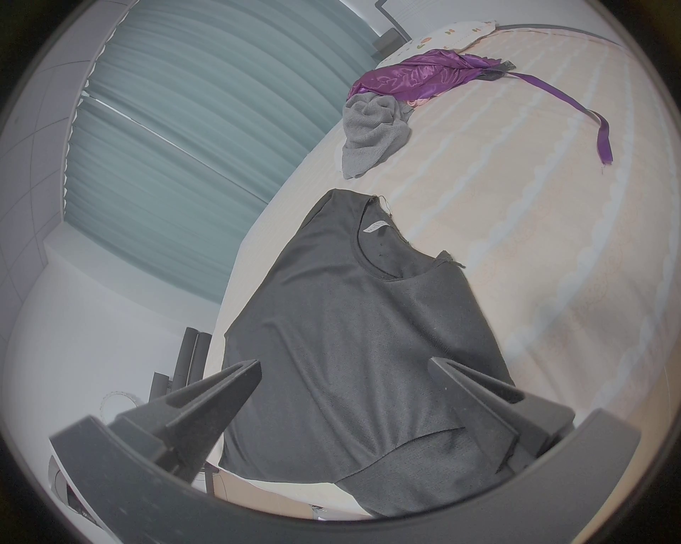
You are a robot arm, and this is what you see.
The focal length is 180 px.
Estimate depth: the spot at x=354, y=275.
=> 23.7 centimeters
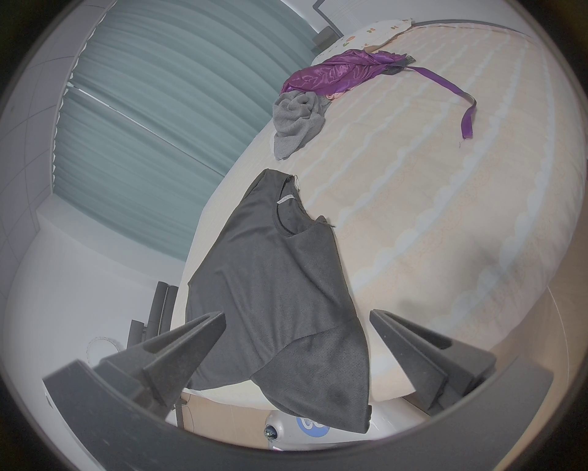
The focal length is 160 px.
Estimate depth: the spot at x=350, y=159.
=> 23.0 centimeters
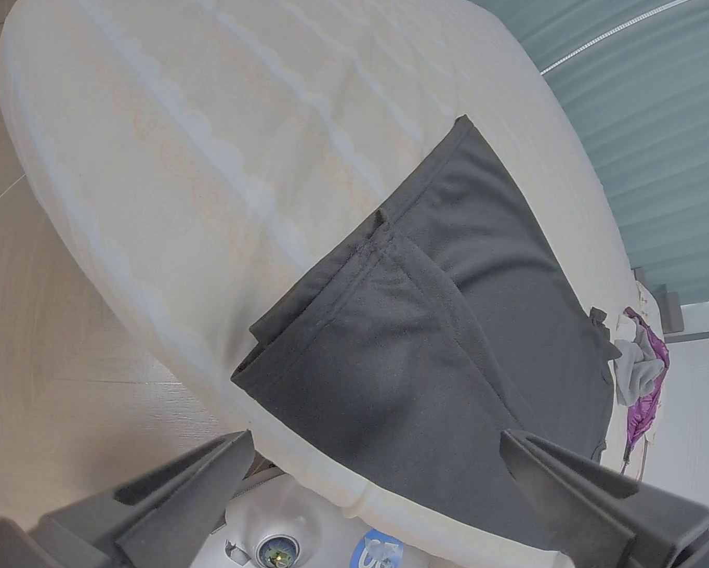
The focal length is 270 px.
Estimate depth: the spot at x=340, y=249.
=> 15.4 centimeters
